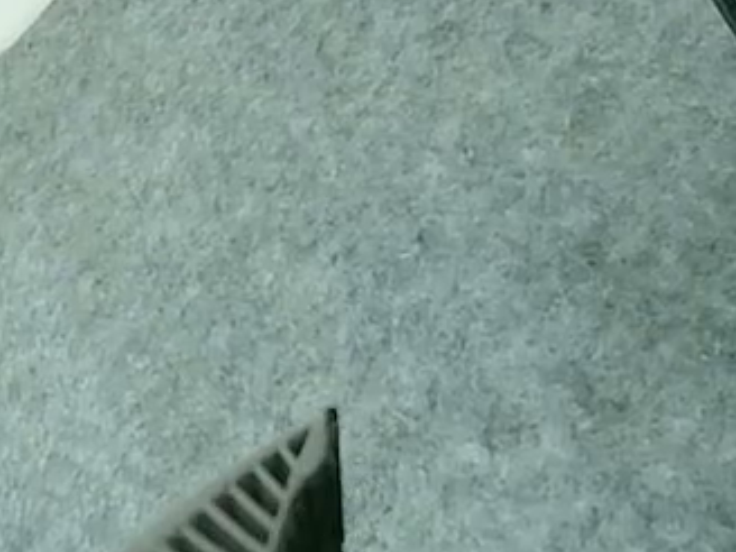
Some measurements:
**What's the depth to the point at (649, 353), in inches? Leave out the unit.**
10.1

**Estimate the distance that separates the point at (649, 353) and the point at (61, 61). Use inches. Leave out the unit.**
11.4

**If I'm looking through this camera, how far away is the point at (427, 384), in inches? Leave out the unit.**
11.5

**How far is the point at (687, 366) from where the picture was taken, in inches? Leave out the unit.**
9.8

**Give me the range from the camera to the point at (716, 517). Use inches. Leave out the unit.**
9.3

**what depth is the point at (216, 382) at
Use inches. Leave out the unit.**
13.3

